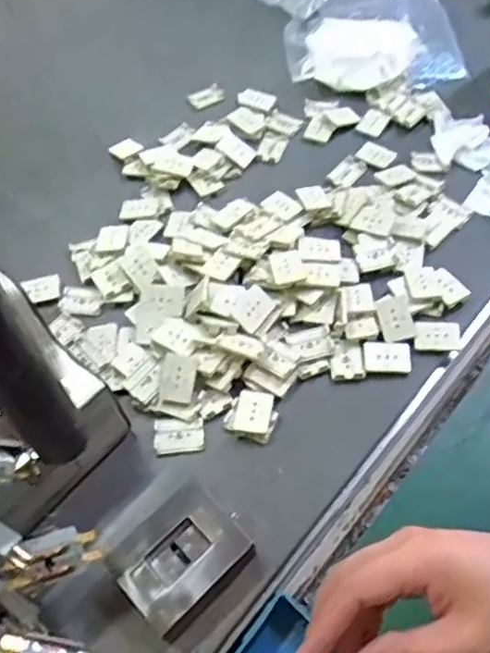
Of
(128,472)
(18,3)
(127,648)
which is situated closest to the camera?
(127,648)

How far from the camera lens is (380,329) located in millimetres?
522

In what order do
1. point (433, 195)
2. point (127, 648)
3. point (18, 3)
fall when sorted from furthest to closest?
point (18, 3) → point (433, 195) → point (127, 648)

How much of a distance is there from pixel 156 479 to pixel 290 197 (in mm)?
287

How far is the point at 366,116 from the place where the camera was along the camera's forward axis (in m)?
0.653

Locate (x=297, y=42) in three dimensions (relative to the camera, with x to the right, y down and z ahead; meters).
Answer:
(0.060, -0.326, 0.707)

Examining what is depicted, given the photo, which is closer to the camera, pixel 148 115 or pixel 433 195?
pixel 433 195

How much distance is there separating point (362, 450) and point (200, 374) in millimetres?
144

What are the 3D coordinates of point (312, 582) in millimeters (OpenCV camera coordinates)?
(51, 188, 472)

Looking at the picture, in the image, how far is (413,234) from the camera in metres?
0.566

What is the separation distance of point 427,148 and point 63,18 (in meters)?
0.529

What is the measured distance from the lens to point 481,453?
0.501m

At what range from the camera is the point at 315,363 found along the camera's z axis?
51.6cm

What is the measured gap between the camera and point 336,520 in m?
0.480

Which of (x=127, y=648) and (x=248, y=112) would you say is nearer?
(x=127, y=648)

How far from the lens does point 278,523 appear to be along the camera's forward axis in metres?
0.458

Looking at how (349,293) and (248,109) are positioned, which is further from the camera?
(248,109)

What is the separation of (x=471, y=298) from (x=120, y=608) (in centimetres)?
36.5

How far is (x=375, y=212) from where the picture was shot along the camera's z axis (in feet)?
1.877

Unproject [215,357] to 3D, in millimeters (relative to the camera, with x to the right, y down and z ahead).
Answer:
(-23, 24, 503)

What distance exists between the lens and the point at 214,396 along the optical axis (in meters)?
0.505

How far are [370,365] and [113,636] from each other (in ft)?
0.880

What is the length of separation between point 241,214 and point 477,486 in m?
0.311
